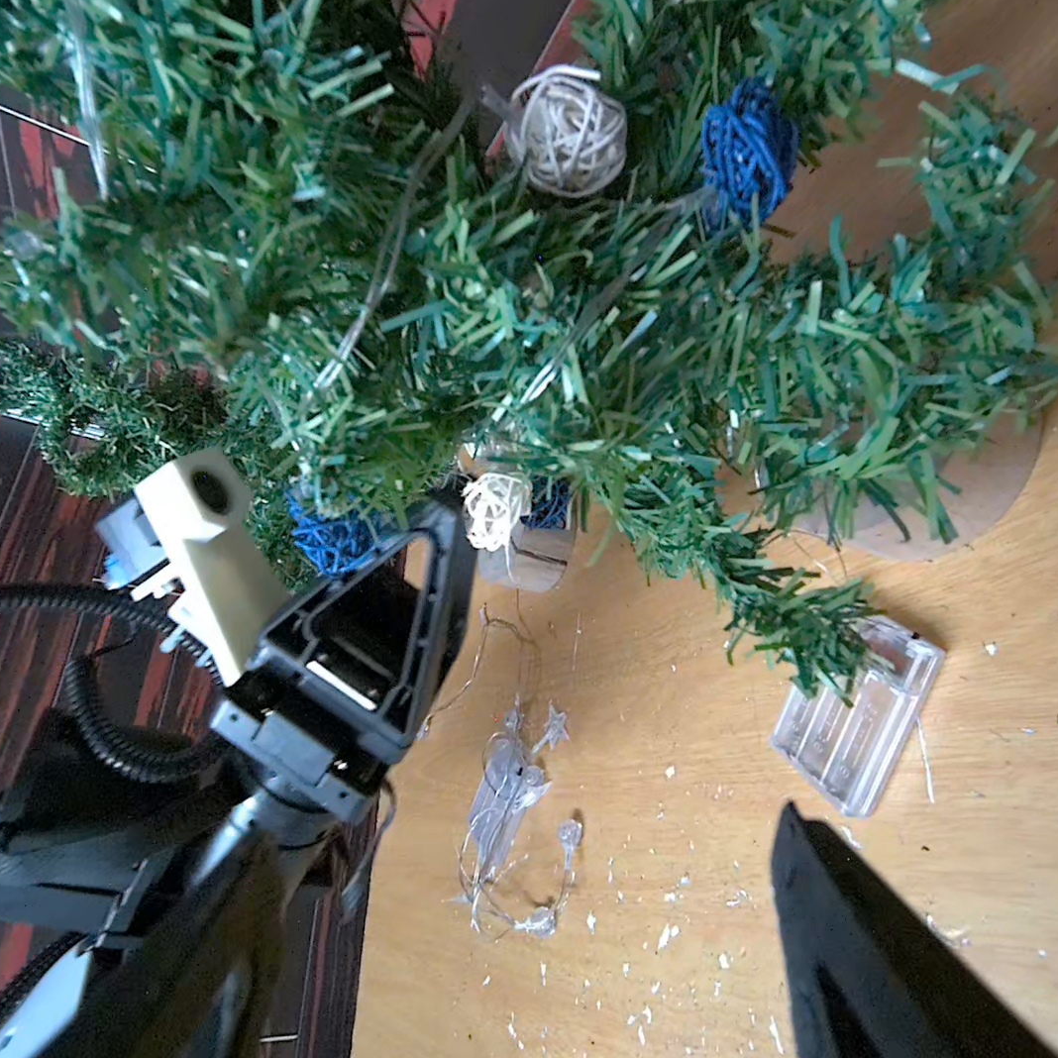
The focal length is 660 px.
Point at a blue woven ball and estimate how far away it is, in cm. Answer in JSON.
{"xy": [749, 138], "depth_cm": 15.6}
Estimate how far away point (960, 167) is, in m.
0.156
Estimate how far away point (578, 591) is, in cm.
54.5
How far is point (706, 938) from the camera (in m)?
0.351
